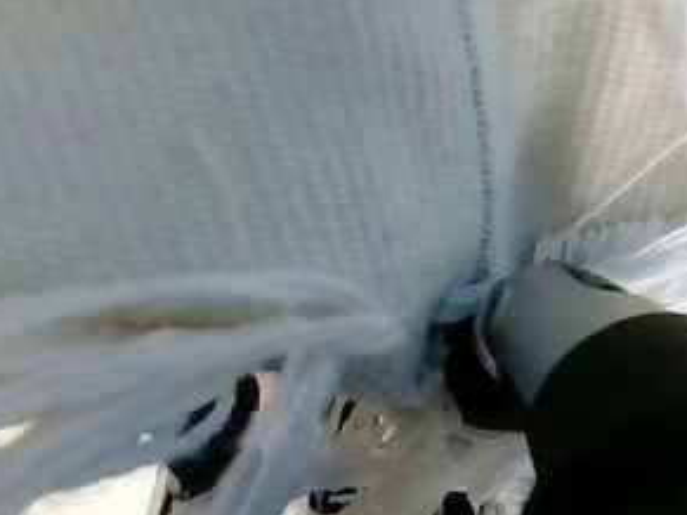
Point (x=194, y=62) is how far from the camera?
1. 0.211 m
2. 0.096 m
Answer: 2
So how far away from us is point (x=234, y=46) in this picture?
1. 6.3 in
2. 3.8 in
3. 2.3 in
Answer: 2
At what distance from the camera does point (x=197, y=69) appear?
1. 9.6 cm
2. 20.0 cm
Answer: 1
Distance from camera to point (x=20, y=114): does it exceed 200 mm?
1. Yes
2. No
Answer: 2
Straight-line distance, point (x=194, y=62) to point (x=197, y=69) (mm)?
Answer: 1 mm
